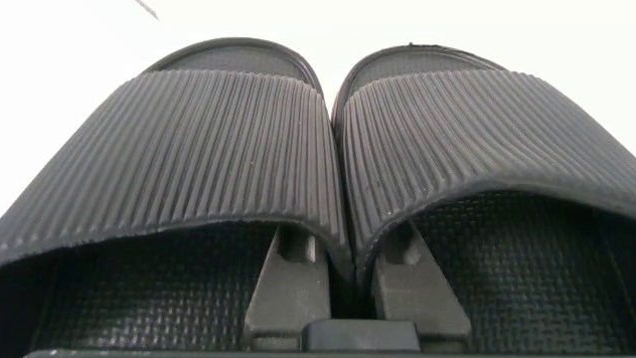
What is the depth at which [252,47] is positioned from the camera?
139 mm

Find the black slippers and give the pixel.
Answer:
(327, 150)

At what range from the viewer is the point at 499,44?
32.7 cm

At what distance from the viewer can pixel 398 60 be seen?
0.470 feet

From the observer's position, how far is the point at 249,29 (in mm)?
318

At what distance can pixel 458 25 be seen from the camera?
334 millimetres

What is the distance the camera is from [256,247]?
0.097 metres

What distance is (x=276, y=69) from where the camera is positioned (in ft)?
0.432
